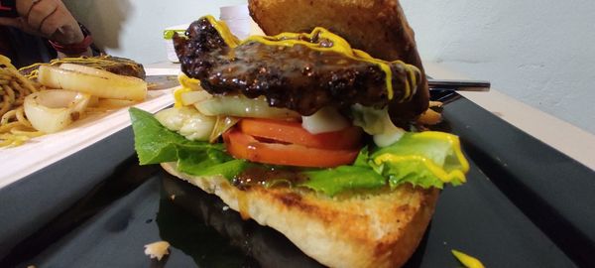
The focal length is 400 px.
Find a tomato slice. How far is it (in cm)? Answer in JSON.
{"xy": [285, 152], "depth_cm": 19.9}
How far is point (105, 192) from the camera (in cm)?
22.5
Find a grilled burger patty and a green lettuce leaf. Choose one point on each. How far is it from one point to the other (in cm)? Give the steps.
Grilled burger patty: pixel (291, 71), depth ≈ 17.6 cm
Green lettuce leaf: pixel (362, 174), depth ≈ 19.1 cm
Difference across the image ≈ 5.7 cm
Depth difference = 19.1 - 17.6 = 1.5 cm
Straight-line distance = sqrt(difference across the image^2 + depth difference^2) = sqrt(5.7^2 + 1.5^2) = 5.9 cm
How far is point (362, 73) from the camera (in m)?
0.17
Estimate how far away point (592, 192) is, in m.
0.19
